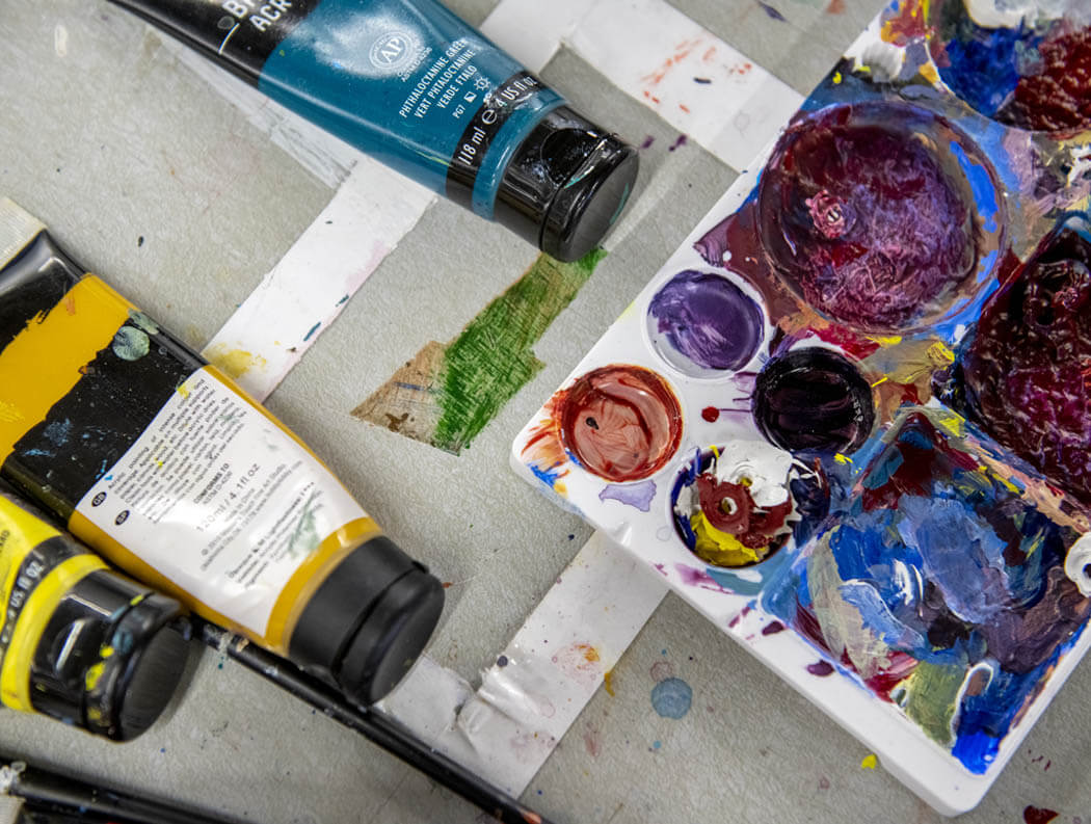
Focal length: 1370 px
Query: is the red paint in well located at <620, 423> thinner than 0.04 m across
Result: yes
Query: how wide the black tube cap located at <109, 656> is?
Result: It measures about 0.032 m.
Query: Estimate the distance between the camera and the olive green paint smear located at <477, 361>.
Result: The olive green paint smear located at <477, 361> sits about 0.337 m away.
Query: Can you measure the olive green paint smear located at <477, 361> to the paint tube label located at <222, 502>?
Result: Straight line: 0.073 m.
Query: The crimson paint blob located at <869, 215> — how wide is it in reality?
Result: The crimson paint blob located at <869, 215>: about 0.052 m.
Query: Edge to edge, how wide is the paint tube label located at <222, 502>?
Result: Approximately 0.042 m.
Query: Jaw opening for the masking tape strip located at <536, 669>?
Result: About 0.024 m, judging by the image.
